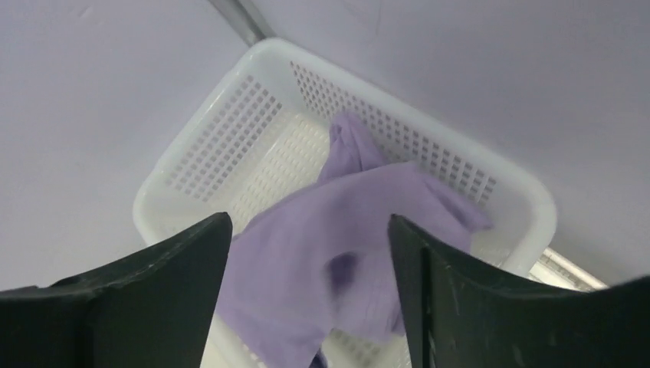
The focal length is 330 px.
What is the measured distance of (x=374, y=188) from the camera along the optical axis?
29.6 centimetres

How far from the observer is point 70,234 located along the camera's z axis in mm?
376

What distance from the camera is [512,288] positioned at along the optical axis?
6.6 cm

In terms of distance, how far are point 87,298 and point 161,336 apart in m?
0.033

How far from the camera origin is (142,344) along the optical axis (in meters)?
0.078

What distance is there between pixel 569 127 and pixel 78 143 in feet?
1.326

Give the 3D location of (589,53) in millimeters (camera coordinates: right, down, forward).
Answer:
(99, -48, 121)

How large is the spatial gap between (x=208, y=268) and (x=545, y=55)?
0.521 ft

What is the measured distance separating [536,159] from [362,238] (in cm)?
14.2

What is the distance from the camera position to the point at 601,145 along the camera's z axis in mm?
155

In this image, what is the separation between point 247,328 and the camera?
291 mm

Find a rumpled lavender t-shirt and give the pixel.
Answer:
[360,207]

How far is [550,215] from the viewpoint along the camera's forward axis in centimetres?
21.7

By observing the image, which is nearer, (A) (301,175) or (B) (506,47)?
(B) (506,47)

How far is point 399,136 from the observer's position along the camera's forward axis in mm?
292

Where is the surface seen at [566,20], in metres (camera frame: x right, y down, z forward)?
(0.087, -0.058, 0.116)

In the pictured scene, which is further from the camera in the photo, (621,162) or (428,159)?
(428,159)

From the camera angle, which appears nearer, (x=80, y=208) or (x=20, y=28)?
(x=20, y=28)

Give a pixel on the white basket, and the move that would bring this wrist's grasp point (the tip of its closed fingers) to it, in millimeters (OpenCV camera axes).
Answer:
(231, 129), offset (-103, -81, 247)
